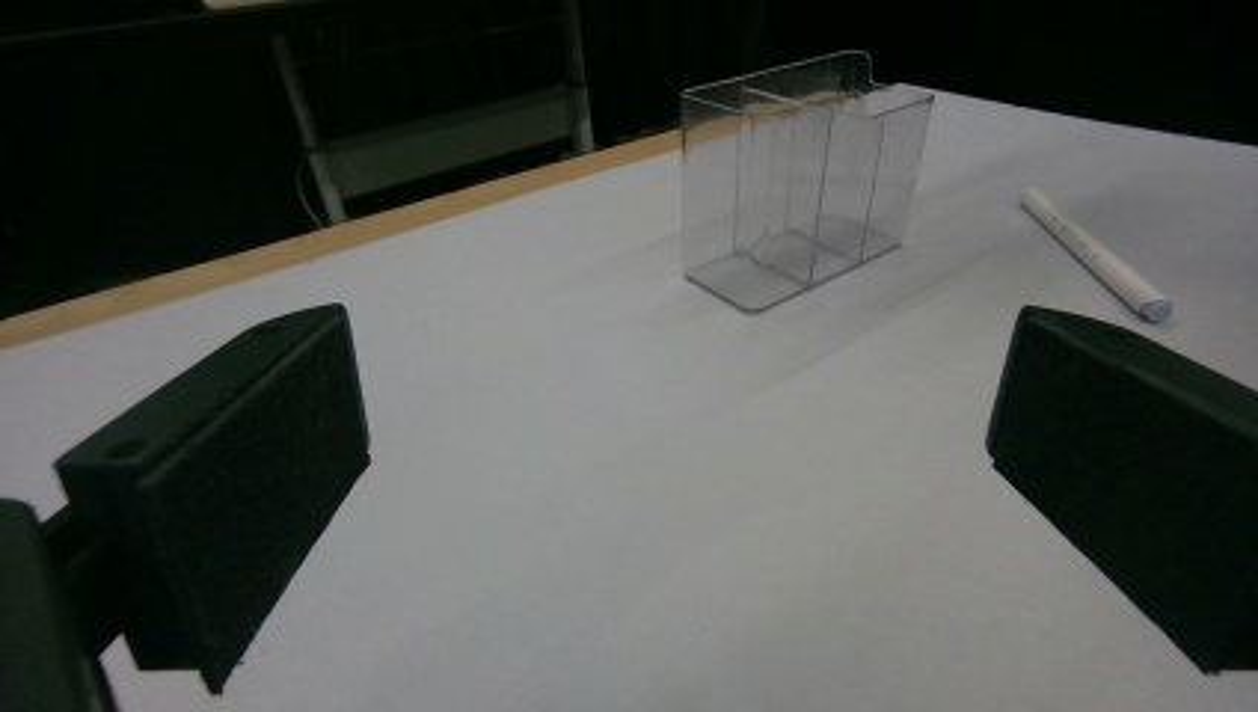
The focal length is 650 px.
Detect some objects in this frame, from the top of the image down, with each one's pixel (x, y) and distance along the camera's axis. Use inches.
- clear plastic organizer: [799, 176]; 12.3 in
- white marker: [1137, 292]; 12.2 in

